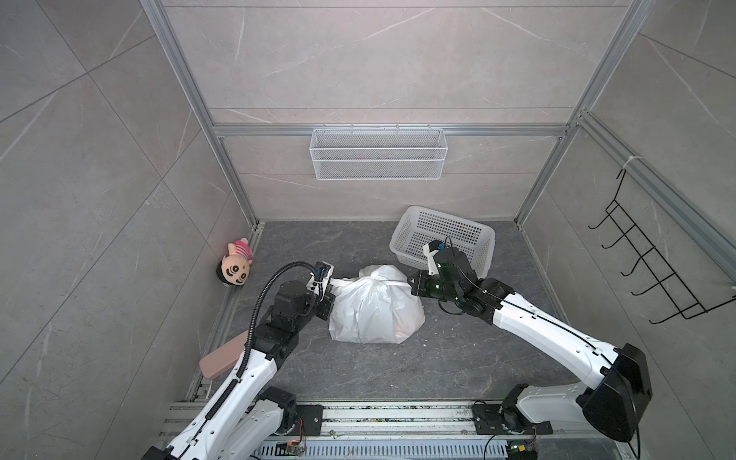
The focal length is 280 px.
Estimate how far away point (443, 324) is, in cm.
93.3
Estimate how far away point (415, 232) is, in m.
1.180
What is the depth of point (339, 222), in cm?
124.1
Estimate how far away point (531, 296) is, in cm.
99.8
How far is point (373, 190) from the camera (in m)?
1.163
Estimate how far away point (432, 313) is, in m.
0.957
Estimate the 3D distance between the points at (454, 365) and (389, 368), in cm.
19.9
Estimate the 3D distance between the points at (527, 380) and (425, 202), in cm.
73.5
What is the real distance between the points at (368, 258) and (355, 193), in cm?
28.4
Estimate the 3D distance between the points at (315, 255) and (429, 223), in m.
0.484
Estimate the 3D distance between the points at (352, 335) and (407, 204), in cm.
62.9
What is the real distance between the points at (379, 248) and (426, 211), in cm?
24.3
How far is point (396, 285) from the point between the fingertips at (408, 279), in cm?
4.0
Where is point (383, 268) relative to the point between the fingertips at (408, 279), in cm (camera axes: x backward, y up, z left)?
-1.3, 3.1, 7.2
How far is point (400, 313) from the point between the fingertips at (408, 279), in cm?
10.6
